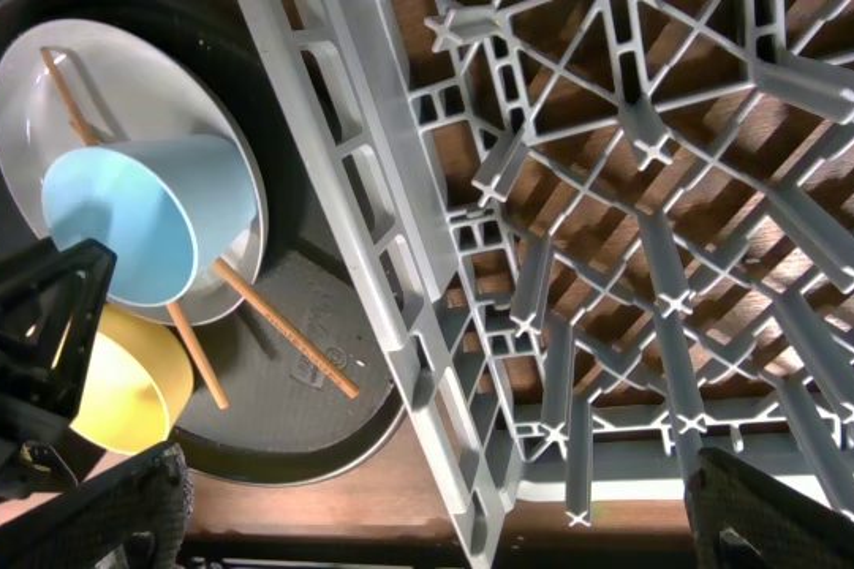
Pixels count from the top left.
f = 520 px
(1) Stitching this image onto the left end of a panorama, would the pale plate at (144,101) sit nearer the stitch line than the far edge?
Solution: No
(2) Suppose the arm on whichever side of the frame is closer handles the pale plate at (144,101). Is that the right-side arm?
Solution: No
